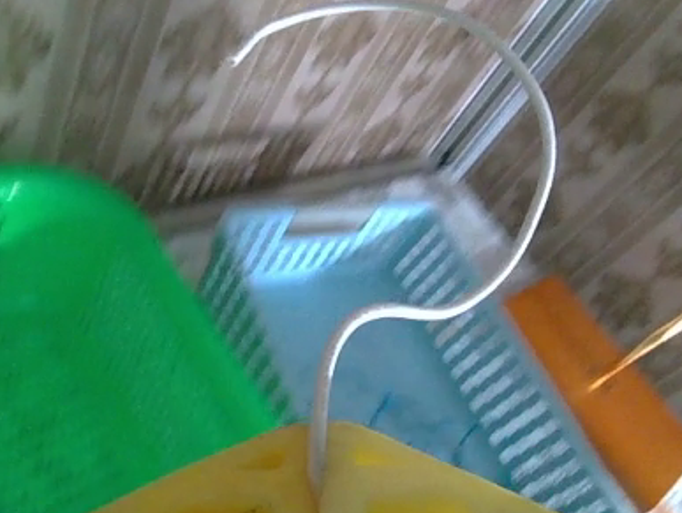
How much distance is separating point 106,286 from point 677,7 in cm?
58.0

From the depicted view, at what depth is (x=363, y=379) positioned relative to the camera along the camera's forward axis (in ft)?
1.792

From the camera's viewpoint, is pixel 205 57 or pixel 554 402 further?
pixel 554 402

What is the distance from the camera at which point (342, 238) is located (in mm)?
566

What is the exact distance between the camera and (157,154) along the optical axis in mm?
526

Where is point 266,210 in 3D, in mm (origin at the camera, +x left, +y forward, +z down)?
(54, 495, -34)

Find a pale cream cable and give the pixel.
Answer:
[548, 138]

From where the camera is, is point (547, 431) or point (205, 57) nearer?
point (205, 57)

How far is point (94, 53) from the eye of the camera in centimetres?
40.4

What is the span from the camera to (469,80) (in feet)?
2.480

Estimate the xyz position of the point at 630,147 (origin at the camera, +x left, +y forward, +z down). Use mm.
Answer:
(-299, 718, -114)

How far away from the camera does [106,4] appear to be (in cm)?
38.0

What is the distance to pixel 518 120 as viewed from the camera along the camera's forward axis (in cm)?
79.8

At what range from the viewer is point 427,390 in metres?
0.567

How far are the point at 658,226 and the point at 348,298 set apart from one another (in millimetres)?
351

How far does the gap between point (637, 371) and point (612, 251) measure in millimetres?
133

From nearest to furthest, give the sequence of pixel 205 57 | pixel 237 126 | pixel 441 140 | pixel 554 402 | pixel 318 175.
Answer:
pixel 205 57, pixel 554 402, pixel 237 126, pixel 318 175, pixel 441 140

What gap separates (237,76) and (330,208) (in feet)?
0.402
